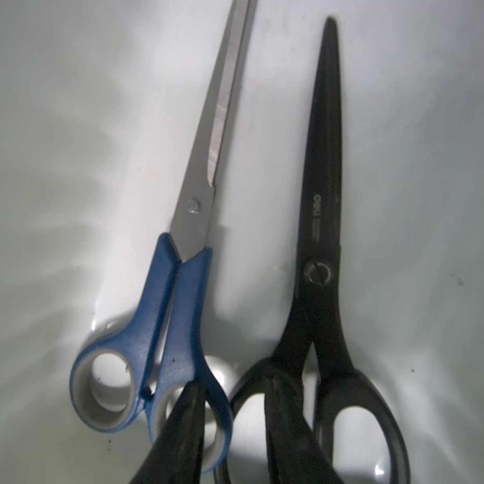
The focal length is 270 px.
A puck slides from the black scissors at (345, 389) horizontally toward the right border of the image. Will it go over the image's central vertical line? No.
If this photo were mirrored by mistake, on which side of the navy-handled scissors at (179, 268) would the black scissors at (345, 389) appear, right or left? Left.
